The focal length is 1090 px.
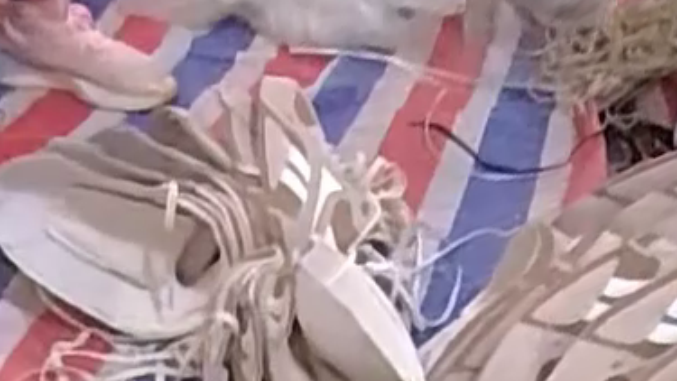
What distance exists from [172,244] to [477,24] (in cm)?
68.7

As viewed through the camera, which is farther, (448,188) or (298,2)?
(298,2)

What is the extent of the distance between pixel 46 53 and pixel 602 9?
75.0cm

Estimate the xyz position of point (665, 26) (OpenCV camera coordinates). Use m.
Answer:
(0.460, -0.232, 1.559)

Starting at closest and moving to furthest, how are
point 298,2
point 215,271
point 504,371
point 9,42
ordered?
point 504,371
point 215,271
point 9,42
point 298,2

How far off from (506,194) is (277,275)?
1.604ft

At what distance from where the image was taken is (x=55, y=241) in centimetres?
106.4

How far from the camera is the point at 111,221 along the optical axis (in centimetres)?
104.6

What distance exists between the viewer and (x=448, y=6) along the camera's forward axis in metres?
1.662

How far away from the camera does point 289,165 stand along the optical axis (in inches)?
40.04

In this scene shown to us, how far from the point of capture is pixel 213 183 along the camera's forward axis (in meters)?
1.053

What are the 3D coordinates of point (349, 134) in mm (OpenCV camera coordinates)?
(14, -74, 1435)

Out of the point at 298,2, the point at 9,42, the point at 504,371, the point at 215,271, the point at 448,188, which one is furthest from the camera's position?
the point at 298,2

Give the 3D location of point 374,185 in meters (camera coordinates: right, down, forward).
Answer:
(0.034, -0.005, 1.039)

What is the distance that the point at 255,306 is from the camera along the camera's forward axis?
3.017 feet

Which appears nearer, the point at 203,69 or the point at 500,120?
the point at 500,120

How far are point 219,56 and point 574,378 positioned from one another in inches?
36.04

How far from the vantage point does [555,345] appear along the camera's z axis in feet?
2.873

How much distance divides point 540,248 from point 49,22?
2.700ft

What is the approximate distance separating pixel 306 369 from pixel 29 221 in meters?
0.364

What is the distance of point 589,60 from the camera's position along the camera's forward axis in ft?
4.865

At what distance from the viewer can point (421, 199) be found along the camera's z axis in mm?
1308
